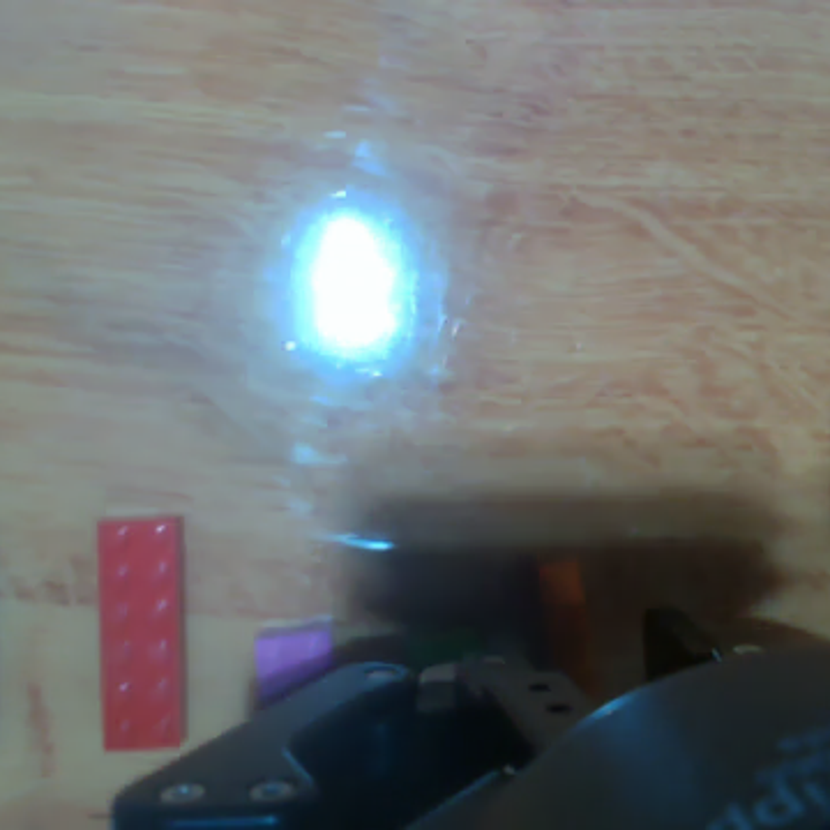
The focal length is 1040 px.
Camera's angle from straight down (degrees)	3
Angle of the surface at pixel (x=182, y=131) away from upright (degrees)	90
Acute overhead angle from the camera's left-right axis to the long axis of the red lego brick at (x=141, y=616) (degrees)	90
